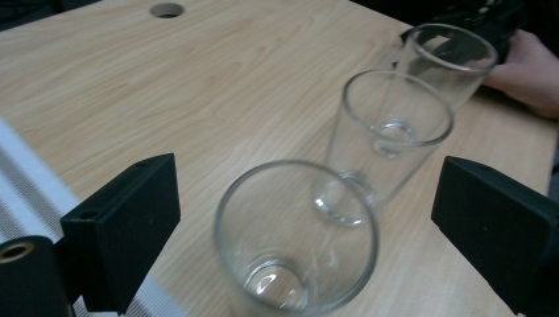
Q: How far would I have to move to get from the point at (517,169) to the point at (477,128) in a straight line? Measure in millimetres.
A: Best guess: 58 mm.
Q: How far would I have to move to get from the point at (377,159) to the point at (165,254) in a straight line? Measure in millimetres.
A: Best guess: 160 mm.
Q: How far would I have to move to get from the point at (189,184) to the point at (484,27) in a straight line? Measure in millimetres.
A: Best guess: 336 mm.
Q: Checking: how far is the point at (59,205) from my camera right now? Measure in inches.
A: About 8.7 in from the camera.
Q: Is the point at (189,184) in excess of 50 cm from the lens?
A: no
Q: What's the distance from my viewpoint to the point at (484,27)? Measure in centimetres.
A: Estimated at 29.6 cm.
